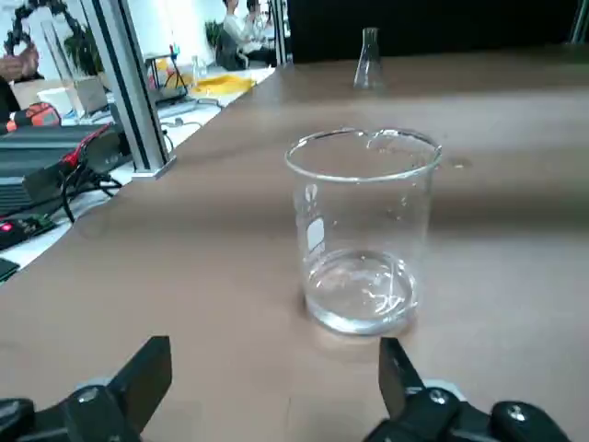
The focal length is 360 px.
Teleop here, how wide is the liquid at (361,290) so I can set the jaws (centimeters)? 7.7 centimeters
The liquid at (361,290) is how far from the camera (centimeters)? 25.1 centimeters
